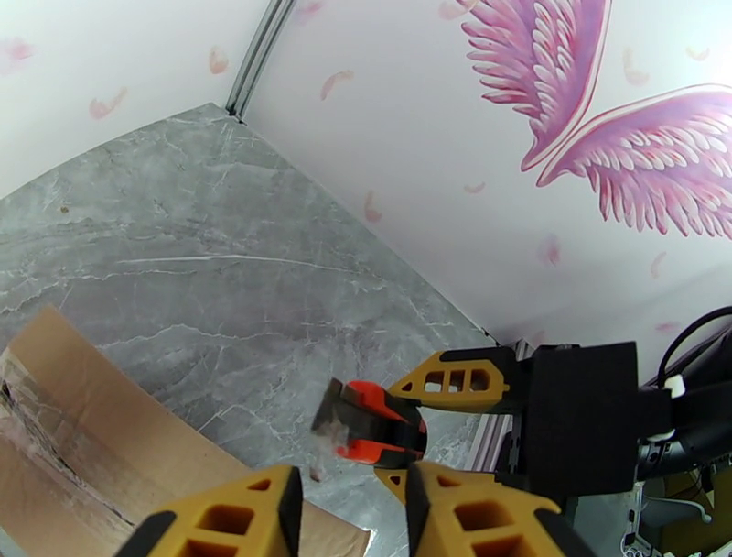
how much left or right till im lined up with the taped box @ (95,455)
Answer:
Maybe 13.2 cm left.
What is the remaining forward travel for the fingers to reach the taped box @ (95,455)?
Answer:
2.9 cm more.
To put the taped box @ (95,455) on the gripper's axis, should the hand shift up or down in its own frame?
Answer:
Move the gripper down.
